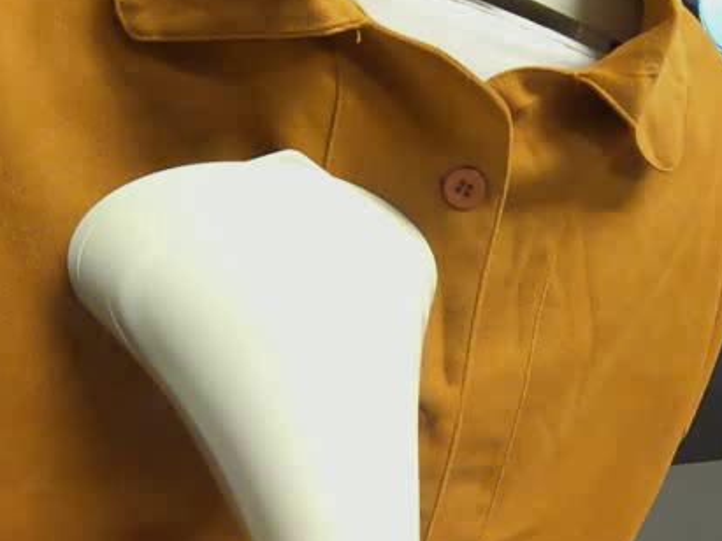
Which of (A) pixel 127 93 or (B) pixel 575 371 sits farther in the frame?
(B) pixel 575 371

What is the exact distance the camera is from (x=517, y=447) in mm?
237

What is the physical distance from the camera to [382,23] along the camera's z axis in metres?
0.17

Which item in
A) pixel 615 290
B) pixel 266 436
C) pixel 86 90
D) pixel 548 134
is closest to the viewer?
pixel 266 436

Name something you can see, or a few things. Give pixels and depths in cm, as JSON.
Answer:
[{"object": "smooth white garment steamer", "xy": [283, 382], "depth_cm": 11.5}]

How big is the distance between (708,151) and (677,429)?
0.17 meters

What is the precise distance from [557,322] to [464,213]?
0.238ft

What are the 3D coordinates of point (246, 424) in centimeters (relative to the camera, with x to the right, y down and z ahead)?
(-2.4, 3.6, 11.3)

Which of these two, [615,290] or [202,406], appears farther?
[615,290]

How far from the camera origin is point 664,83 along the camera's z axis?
203 millimetres

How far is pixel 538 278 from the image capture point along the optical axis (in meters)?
0.22

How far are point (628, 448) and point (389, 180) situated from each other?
20.1cm

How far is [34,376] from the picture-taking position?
6.31 inches

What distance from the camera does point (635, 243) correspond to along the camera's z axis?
234mm

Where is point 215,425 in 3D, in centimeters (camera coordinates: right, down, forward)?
(-3.1, 3.8, 11.6)

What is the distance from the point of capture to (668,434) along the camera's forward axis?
266 millimetres

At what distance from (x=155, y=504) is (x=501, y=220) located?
17.2 centimetres

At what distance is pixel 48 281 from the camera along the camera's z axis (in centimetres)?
15.8
